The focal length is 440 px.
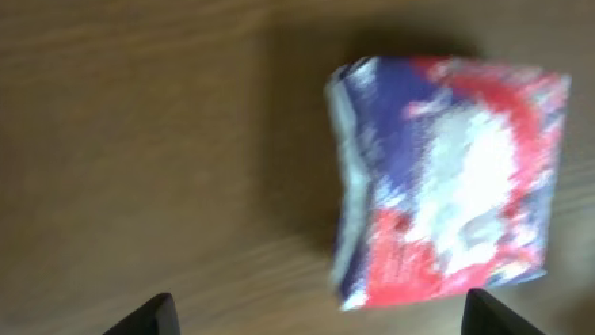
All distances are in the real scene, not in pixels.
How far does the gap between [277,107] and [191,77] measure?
0.172ft

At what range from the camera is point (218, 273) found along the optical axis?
28.7 centimetres

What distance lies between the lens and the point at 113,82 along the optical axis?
10.04 inches

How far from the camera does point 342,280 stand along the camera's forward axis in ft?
0.83

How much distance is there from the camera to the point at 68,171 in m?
0.26

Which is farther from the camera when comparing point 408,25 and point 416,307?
point 416,307

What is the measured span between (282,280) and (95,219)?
121mm

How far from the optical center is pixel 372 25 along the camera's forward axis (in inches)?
10.46

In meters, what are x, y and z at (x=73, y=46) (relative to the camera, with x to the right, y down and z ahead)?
(-0.123, -0.067, 0.249)

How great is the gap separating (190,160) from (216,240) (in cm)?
5.3

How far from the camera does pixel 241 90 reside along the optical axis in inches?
10.41

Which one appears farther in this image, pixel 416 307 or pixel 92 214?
pixel 416 307

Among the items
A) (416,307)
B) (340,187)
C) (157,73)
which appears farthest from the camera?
(416,307)

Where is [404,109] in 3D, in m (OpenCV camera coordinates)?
(0.056, -0.030, 0.225)

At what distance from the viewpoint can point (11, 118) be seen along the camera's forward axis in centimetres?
25.2

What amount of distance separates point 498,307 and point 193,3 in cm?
23.0

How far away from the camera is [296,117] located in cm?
27.2

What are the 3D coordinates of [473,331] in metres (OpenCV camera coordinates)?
(0.036, 0.033, 0.088)

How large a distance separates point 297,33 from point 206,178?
4.07 inches

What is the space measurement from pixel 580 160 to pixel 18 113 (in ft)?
1.19

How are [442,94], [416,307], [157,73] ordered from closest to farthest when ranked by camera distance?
1. [442,94]
2. [157,73]
3. [416,307]

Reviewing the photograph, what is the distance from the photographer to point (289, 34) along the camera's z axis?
0.26m

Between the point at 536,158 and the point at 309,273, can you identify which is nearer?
the point at 536,158
